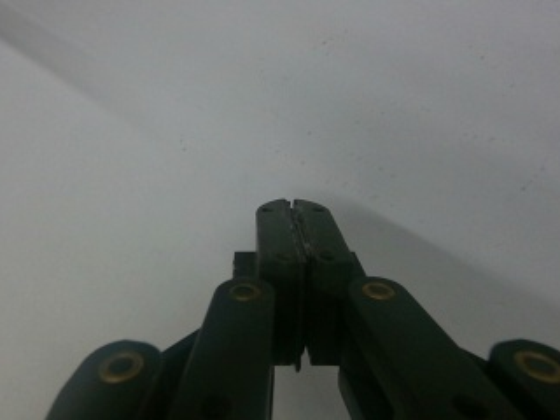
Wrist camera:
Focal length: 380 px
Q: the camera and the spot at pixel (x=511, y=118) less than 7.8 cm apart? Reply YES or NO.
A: NO
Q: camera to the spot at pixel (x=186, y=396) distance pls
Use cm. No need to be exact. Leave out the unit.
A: 5
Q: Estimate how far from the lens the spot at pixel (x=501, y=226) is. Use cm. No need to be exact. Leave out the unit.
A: 11
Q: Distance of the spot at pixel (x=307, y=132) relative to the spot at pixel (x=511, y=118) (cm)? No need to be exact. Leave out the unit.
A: 6
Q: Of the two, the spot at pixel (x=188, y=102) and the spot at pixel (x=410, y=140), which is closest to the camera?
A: spot at pixel (x=410, y=140)
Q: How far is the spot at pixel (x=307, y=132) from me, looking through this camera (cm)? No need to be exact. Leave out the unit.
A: 13
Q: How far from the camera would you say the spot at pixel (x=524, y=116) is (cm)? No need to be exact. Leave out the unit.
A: 12
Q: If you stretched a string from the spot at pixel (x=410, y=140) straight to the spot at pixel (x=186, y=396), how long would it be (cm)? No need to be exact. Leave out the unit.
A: 10
